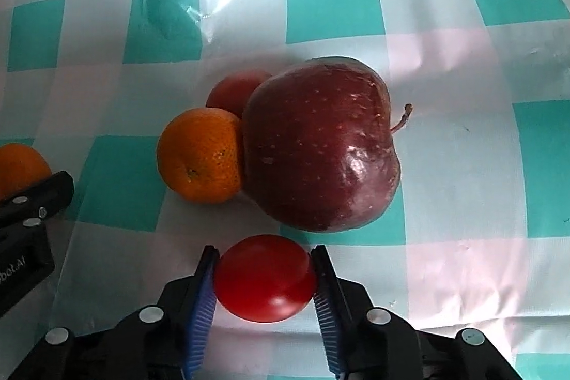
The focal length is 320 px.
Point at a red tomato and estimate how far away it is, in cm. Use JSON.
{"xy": [264, 278], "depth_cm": 9.8}
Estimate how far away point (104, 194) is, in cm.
14.8
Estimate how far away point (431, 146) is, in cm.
11.8
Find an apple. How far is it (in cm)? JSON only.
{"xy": [322, 150], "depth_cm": 9.6}
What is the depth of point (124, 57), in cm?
18.9
